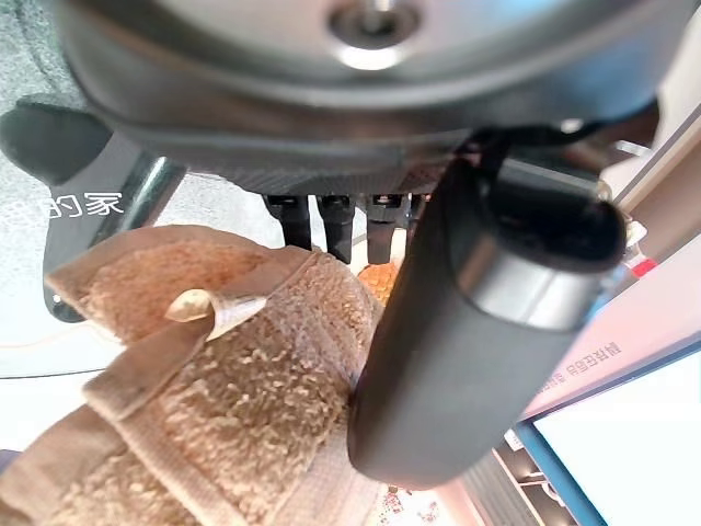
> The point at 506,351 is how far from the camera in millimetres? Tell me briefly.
Roughly 60 mm.
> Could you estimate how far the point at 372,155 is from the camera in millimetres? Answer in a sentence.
I'd say 62 mm.
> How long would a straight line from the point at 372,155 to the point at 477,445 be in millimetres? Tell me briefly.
Around 71 mm.
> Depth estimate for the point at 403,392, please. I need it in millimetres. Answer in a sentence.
That's 76 mm.
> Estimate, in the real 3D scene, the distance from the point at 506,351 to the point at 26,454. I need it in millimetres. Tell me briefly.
Somewhere around 121 mm.
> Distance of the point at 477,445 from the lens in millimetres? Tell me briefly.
Looks like 80 mm.
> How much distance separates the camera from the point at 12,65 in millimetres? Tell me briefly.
Depth: 475 mm.
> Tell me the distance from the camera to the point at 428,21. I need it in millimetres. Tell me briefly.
Somewhere near 44 mm.
